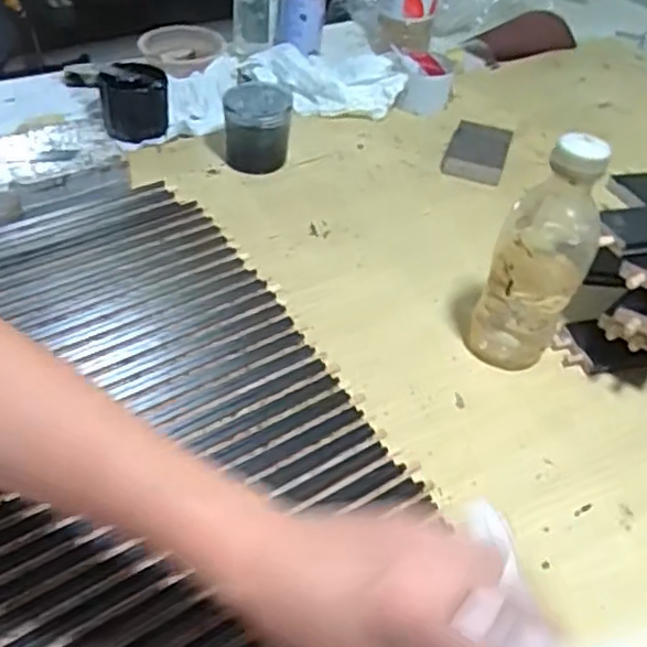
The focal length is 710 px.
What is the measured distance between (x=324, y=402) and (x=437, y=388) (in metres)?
0.135

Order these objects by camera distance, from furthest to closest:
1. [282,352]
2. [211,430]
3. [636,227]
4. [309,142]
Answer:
[309,142] → [636,227] → [282,352] → [211,430]

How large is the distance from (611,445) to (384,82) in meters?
0.572

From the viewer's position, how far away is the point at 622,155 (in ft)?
3.149

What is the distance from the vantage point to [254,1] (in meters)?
1.050

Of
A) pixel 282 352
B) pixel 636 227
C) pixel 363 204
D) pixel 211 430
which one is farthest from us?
pixel 363 204

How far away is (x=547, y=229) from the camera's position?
577 millimetres

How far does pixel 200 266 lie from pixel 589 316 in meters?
0.371

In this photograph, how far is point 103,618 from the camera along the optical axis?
15.93 inches

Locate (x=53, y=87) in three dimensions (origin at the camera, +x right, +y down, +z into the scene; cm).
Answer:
(-37.9, -33.1, 97.0)

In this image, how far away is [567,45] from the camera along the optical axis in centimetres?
120.3

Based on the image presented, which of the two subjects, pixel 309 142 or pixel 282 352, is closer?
pixel 282 352

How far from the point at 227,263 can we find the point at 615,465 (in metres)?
0.371

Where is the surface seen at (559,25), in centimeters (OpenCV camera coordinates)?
(37.2, -47.4, 117.3)

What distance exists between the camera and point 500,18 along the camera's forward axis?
1229mm

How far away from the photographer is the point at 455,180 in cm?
87.8

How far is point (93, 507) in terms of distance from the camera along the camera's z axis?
1.037 feet

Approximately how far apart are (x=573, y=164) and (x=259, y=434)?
12.10 inches

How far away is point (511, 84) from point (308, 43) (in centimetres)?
31.7

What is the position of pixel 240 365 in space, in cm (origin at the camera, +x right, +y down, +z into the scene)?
(-6.7, 3.4, 56.4)

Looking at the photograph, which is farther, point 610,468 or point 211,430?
point 610,468

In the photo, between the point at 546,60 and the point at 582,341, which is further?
the point at 546,60

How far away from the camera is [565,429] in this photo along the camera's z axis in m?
0.619
